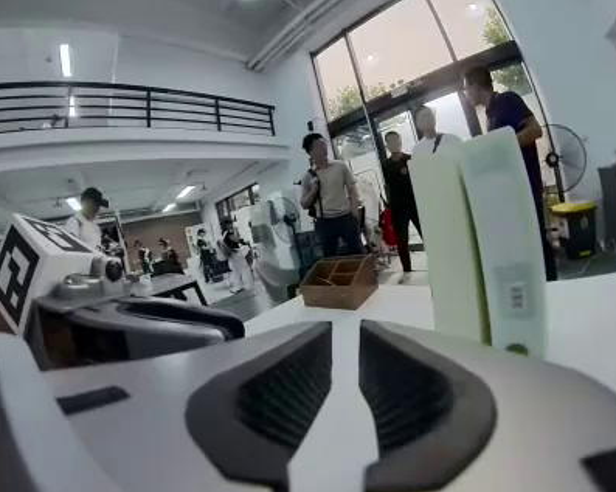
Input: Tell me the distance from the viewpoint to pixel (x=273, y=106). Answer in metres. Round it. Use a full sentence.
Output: The depth of pixel (x=273, y=106) is 4.67m.
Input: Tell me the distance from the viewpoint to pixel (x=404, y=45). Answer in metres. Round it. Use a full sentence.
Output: The depth of pixel (x=404, y=45) is 2.66m.
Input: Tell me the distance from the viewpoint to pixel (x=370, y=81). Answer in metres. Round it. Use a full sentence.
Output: The depth of pixel (x=370, y=81) is 3.28m.
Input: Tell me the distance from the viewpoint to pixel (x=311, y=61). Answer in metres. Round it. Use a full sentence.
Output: The depth of pixel (x=311, y=61) is 3.94m.
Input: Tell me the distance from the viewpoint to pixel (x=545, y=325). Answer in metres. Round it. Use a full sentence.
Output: The depth of pixel (x=545, y=325) is 0.16m.
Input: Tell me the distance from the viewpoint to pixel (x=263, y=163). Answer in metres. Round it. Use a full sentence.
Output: The depth of pixel (x=263, y=163) is 5.19m.
